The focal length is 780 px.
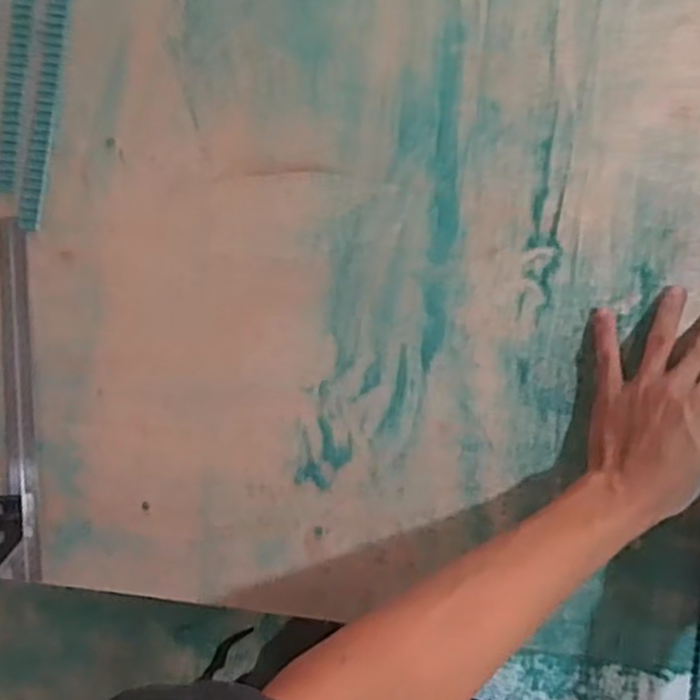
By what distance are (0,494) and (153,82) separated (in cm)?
35.6

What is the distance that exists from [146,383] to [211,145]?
0.651 ft

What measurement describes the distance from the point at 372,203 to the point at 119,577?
362mm

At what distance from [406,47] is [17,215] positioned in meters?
0.342

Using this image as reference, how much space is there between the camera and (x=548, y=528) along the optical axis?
48.8 centimetres

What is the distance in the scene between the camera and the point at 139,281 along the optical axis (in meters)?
0.631

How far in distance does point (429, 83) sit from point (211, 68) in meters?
0.174

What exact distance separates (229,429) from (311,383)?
7.7 cm

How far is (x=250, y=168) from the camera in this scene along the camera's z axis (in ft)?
2.088

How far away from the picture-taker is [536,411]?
60.2 cm

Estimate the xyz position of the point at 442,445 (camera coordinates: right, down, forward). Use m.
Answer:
(0.069, 0.076, 0.604)

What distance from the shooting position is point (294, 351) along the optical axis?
618 millimetres

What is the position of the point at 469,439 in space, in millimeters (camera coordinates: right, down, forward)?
(90, 72, 603)

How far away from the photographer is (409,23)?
2.095 feet

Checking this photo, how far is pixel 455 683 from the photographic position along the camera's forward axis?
423 mm

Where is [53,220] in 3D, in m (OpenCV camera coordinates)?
(-0.244, -0.104, 0.631)

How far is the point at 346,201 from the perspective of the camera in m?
0.628

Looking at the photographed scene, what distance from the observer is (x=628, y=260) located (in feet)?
2.001
